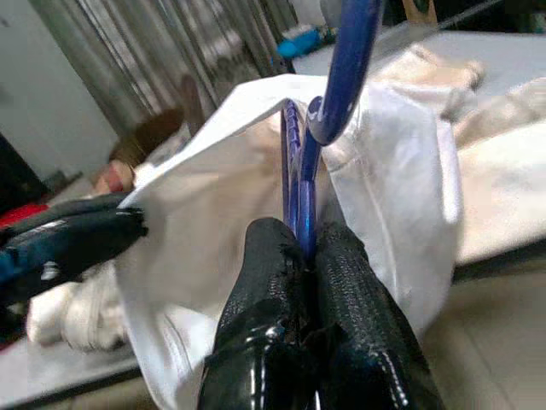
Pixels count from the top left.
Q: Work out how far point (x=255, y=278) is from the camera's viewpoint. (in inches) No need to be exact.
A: Looking through the camera, point (x=255, y=278) is about 3 inches away.
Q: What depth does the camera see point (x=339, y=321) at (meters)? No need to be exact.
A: In camera coordinates, point (x=339, y=321) has a depth of 0.06 meters.
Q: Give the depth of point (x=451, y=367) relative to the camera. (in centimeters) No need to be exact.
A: The depth of point (x=451, y=367) is 85 centimeters.
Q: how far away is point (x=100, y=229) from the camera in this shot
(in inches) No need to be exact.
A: Measured from the camera, point (x=100, y=229) is 7 inches away.
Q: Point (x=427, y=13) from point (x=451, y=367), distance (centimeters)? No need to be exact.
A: distance from point (x=427, y=13) to point (x=451, y=367) is roughly 88 centimeters
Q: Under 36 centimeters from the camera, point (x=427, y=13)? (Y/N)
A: N
